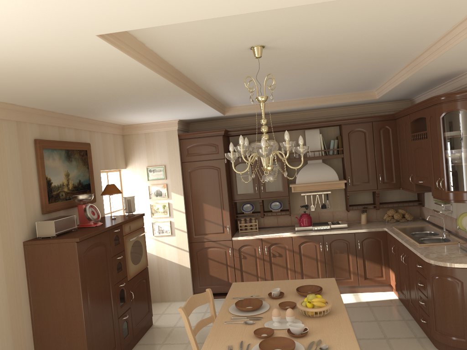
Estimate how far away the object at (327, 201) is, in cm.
585.2
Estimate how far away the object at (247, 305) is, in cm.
295.5
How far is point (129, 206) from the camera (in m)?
4.637
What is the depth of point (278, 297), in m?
3.138
